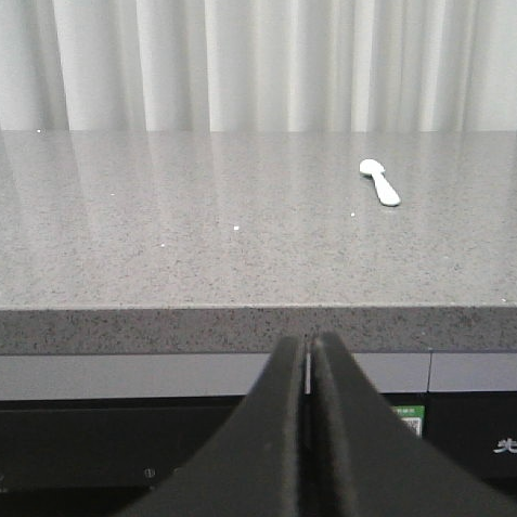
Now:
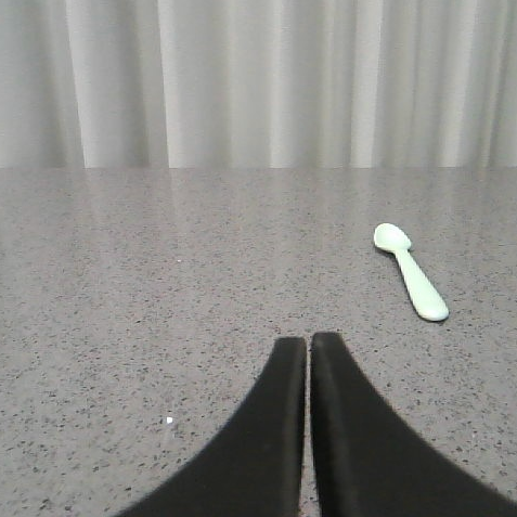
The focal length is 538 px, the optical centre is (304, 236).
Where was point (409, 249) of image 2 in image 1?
[382, 173]
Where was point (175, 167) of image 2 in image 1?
[214, 130]
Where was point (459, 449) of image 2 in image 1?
[390, 248]
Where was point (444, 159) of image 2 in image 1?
[423, 126]
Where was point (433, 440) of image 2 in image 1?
[377, 246]
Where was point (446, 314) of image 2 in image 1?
[398, 202]
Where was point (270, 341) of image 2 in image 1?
[289, 213]
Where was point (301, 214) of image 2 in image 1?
[310, 157]
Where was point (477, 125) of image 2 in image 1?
[449, 99]
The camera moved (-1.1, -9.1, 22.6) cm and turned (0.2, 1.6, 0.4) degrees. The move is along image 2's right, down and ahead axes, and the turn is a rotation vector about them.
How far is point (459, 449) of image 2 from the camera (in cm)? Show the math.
In image 1: (390, 248)
Lens distortion: small
With the camera's turn undone = (390, 248) rotated by (-0.2, -1.6, -0.4) degrees = (375, 249)
Disparity in y = 249 - 449 = -200 px
Pixels from centre = 249 - 236 = 13 px
Depth = (focal length · move down - pixels from centre · move ahead) / disparity = (538 · (-9.1) - 13 · 22.6) / (-200) = (-4895.8 - 293.8) / (-200) = -5189.6 / (-200) = 25.9 cm
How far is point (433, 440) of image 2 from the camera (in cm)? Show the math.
In image 1: (377, 246)
Lens distortion: small
With the camera's turn undone = (377, 246) rotated by (-0.2, -1.6, -0.4) degrees = (362, 247)
Disparity in y = 247 - 440 = -193 px
Pixels from centre = 247 - 236 = 11 px
Depth = (focal length · move down - pixels from centre · move ahead) / disparity = (538 · (-9.1) - 11 · 22.6) / (-193) = (-4895.8 - 248.6) / (-193) = -5144.4 / (-193) = 26.7 cm
